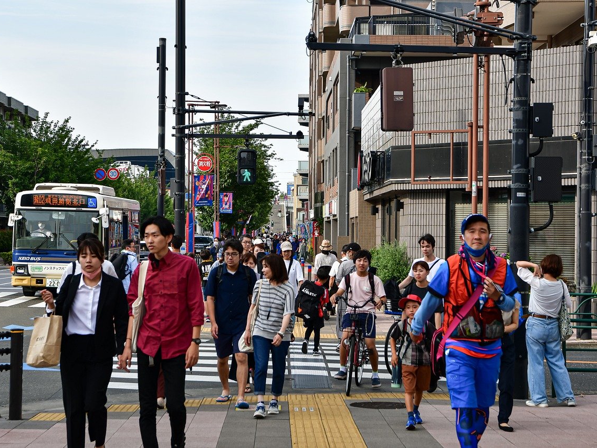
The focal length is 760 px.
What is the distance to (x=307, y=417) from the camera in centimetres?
803

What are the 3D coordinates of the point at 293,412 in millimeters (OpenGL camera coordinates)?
(-52, -2051, -8281)

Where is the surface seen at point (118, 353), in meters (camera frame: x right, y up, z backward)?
(-1.43, -1.03, -6.04)

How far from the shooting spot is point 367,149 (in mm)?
28477

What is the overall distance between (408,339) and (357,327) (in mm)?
2223

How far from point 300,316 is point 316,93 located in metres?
47.5

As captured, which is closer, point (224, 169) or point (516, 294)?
point (516, 294)

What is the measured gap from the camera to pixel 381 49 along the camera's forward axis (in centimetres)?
1045

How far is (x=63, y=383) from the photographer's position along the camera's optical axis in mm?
5897

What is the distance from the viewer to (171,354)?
5.91 metres

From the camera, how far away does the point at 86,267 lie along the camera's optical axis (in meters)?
5.82

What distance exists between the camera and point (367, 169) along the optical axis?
2615 cm

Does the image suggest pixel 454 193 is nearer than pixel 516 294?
No

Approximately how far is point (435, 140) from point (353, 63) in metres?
13.1

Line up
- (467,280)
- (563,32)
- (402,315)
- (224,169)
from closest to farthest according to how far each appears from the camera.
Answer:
1. (467,280)
2. (402,315)
3. (563,32)
4. (224,169)

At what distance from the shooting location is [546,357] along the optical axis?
9.11m

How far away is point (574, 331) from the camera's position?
16366mm

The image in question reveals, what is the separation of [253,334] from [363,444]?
196 cm

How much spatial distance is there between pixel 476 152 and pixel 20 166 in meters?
41.4

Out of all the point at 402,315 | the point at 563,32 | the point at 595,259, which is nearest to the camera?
the point at 402,315

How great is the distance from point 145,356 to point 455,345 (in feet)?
7.79

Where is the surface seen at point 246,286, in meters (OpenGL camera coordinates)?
(-0.61, -0.73, -8.89)

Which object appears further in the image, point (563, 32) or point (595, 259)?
point (563, 32)
